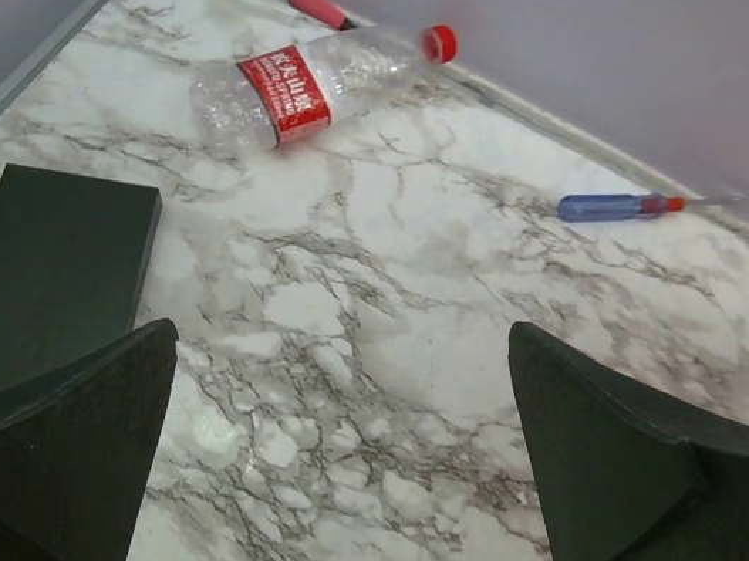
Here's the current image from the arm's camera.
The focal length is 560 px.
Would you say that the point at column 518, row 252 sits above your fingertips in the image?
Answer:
yes
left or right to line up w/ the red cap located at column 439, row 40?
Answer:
right
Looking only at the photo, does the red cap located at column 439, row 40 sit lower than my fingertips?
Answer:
no
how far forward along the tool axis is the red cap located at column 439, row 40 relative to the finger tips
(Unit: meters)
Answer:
0.367 m
